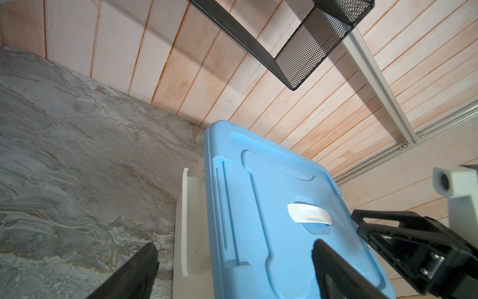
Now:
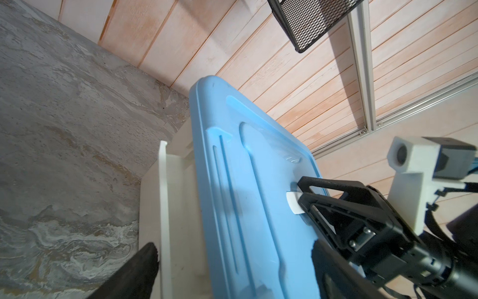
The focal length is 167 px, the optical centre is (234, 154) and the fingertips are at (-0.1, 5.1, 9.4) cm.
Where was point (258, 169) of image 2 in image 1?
[256, 184]
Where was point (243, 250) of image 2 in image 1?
[233, 235]
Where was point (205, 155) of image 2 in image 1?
[210, 175]
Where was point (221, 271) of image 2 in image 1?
[216, 245]
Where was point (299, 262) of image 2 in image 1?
[291, 258]
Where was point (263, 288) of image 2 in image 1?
[246, 263]
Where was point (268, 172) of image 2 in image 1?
[267, 188]
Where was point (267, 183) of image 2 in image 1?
[263, 196]
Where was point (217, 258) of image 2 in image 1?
[214, 237]
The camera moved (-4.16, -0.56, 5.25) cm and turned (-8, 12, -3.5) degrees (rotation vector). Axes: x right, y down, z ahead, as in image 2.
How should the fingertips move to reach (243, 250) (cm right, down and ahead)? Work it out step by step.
Same point in image 1: (233, 235)
Lens distortion: small
Without the rotation = (233, 235) rotated by (8, -12, 3.5) degrees = (194, 208)
Shift in x = 194 - 243 = -49 px
Pixels from centre = 194 - 234 = -40 px
Depth = (focal length * move right - pixels from centre * move ahead) / shift = (167 * (-4.16) - (-40) * 5.25) / (-49) = (-694.72 - (-210)) / (-49) = -484.72 / (-49) = 9.9 cm
Right of the camera ≈ 0.6 cm
Down from the camera ≈ 5.3 cm
From the fingertips = (right, down, depth) - fingertips = (0.6, 5.3, 9.9) - (-0.1, 5.1, 9.4) = (0.7, 0.2, 0.5) cm
Between the fingers? yes
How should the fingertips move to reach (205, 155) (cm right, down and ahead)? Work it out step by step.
Same point in image 1: (210, 175)
Lens distortion: small
Without the rotation = (210, 175) rotated by (8, -12, 3.5) degrees = (172, 149)
Shift in x = 172 - 205 = -33 px
Pixels from centre = 172 - 234 = -62 px
Depth = (focal length * move right - pixels from centre * move ahead) / shift = (167 * (-4.16) - (-62) * 5.25) / (-33) = (-694.72 - (-325.5)) / (-33) = -369.22 / (-33) = 11.2 cm
Right of the camera = (x - centre x) * depth / focal length = (205 - 234) * 11.2 / 167 = -1.9 cm
Down from the camera = (y - centre y) * depth / focal length = (155 - 154) * 11.2 / 167 = 0.1 cm
From the fingertips = (right, down, depth) - fingertips = (-1.9, 0.1, 11.2) - (-0.1, 5.1, 9.4) = (-1.8, -5.0, 1.8) cm
Between the fingers? no
